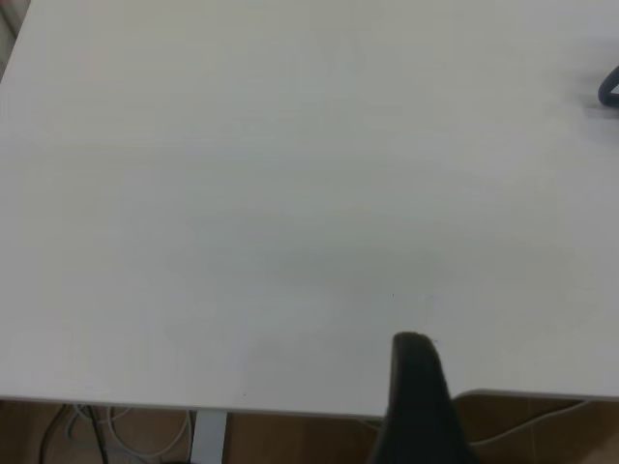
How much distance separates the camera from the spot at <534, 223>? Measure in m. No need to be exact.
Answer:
About 0.52 metres.
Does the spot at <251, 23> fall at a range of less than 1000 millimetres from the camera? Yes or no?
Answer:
Yes.
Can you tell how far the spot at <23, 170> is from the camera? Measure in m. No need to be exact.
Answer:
About 0.54 metres.
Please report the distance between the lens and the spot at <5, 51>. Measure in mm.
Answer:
About 623 millimetres.
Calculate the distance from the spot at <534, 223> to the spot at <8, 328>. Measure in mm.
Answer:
About 449 millimetres.
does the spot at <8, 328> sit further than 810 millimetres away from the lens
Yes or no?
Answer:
No.
